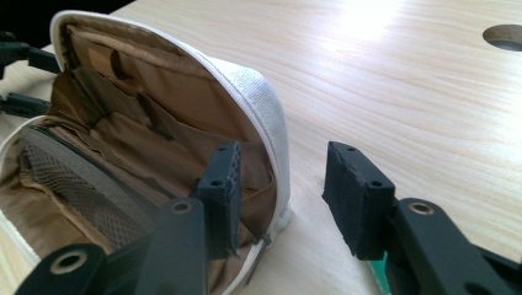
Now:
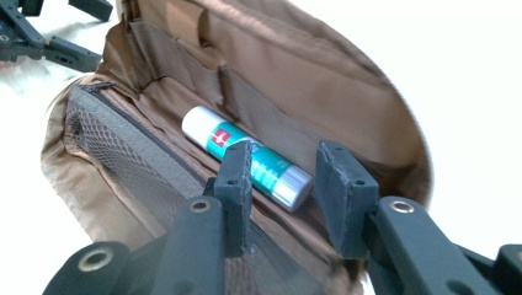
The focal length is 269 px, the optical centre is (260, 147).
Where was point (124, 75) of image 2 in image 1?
[74, 115]
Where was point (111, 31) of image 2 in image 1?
[57, 79]
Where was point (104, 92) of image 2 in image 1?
[51, 129]
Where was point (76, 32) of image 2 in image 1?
[39, 88]
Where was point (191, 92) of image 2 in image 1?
[133, 121]
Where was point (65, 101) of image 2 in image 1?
[18, 141]
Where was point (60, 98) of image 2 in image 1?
[14, 140]
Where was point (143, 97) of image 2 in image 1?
[93, 131]
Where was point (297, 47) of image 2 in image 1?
[172, 66]
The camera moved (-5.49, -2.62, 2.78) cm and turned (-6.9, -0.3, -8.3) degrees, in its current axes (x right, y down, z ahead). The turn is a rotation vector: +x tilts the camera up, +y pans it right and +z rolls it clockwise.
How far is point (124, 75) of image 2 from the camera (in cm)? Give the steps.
Same point in image 1: (74, 115)
Lens distortion: small
Without the rotation = (74, 115) rotated by (6.9, 0.3, 8.3) degrees = (80, 54)
Disparity in x = 80 - 124 = -44 px
Pixels from centre = 80 - 260 = -180 px
Depth = (focal length · move right - pixels from centre · move ahead) / disparity = (269 · (-5.49) - (-180) · 2.78) / (-44) = (-1476.81 - (-500.4)) / (-44) = -976.41 / (-44) = 22.2 cm
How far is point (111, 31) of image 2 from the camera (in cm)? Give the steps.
Same point in image 1: (57, 79)
Lens distortion: small
Without the rotation = (57, 79) rotated by (6.9, 0.3, 8.3) degrees = (65, 13)
Disparity in x = 65 - 111 = -46 px
Pixels from centre = 65 - 260 = -195 px
Depth = (focal length · move right - pixels from centre · move ahead) / disparity = (269 · (-5.49) - (-195) · 2.78) / (-46) = (-1476.81 - (-542.1)) / (-46) = -934.71 / (-46) = 20.3 cm
